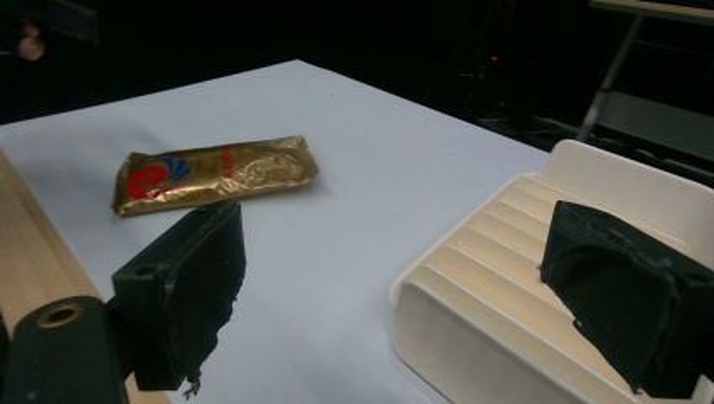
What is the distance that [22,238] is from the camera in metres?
0.34

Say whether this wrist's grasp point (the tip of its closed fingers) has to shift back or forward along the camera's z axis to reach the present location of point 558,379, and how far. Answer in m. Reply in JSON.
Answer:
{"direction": "forward", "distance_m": 0.037}

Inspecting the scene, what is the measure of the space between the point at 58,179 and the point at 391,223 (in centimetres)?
35.6

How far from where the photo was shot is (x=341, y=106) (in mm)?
577

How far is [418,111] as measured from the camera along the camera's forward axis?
57.8cm

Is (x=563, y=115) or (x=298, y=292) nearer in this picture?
(x=298, y=292)

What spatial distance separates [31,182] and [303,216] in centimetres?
29.2

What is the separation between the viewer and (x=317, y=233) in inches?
13.45

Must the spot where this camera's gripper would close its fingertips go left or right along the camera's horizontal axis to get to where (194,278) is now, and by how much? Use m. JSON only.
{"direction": "left", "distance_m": 0.040}

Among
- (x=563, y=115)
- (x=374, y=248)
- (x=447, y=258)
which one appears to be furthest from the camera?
(x=563, y=115)

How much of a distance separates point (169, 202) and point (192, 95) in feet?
0.99

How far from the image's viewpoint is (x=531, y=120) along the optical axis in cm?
206.5

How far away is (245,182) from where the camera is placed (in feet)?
1.20

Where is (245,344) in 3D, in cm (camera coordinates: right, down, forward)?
(-7.6, 9.7, 24.8)

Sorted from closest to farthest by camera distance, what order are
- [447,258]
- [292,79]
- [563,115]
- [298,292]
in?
1. [447,258]
2. [298,292]
3. [292,79]
4. [563,115]

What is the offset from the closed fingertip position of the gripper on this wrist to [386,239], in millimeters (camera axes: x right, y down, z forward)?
(19, 29, 227)

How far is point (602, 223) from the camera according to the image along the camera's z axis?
0.07 metres

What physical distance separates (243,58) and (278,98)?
0.58 meters

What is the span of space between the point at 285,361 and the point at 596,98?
68.23 inches

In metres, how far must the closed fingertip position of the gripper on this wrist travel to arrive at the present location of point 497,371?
0.11

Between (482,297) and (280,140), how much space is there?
0.28 meters

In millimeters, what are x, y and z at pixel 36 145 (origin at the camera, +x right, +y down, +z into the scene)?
(-387, -68, 439)

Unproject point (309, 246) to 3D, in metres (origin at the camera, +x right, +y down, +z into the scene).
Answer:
(-0.042, 0.040, 0.326)

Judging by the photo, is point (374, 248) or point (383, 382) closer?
point (383, 382)

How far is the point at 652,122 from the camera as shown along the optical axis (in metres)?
1.45

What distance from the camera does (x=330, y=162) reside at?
1.455 feet

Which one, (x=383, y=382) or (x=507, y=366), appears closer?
(x=507, y=366)
